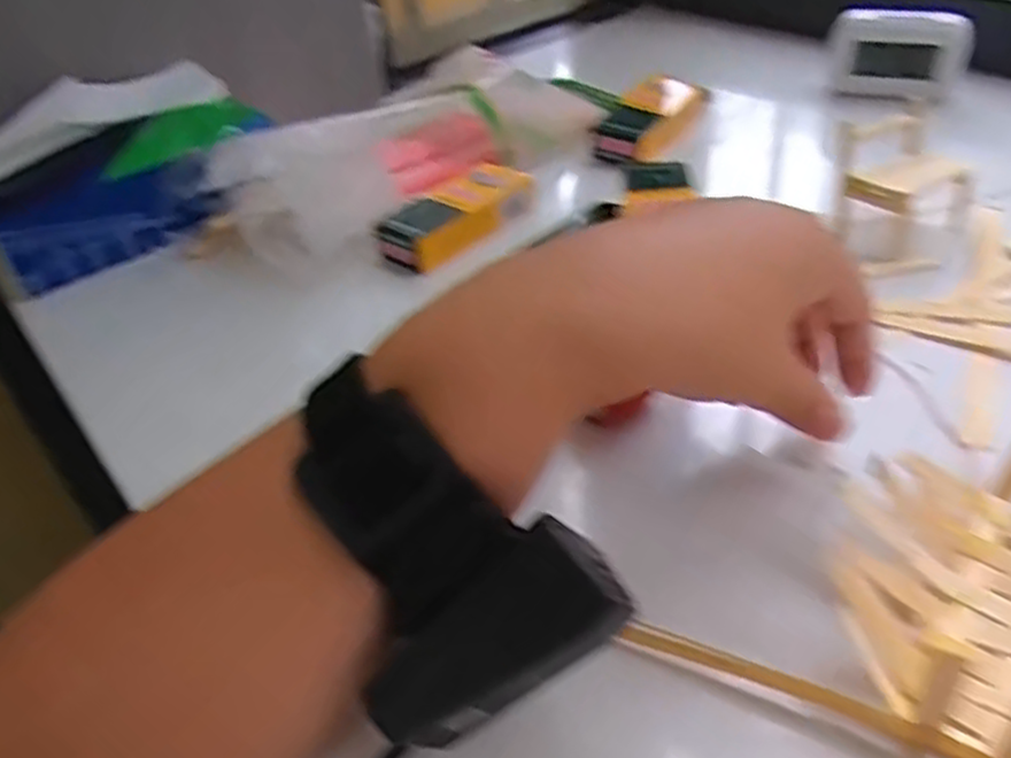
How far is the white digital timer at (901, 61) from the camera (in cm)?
56.7
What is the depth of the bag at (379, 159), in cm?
52.8
